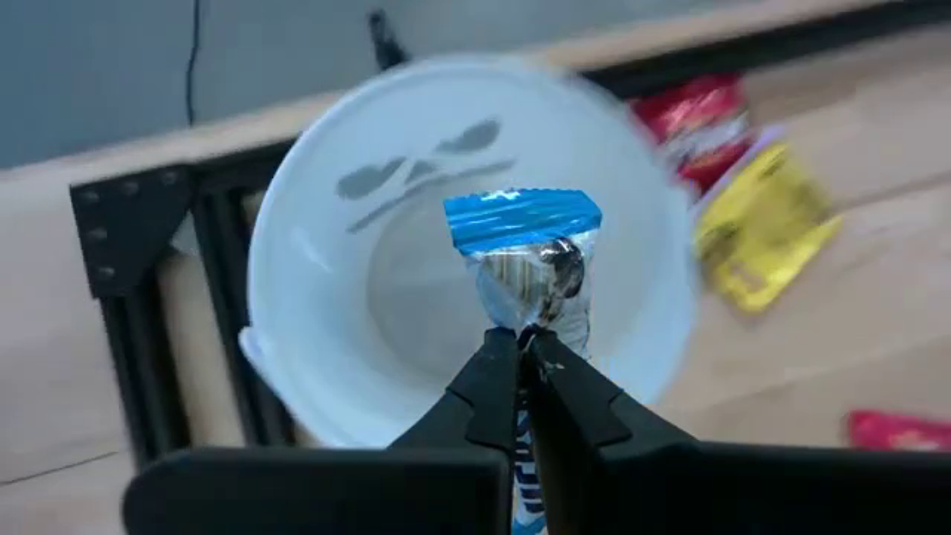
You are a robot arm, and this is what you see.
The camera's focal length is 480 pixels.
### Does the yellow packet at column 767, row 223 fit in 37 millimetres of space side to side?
no

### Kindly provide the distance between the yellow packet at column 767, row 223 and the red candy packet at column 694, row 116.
As the crow flies, the yellow packet at column 767, row 223 to the red candy packet at column 694, row 116 is 74 millimetres.

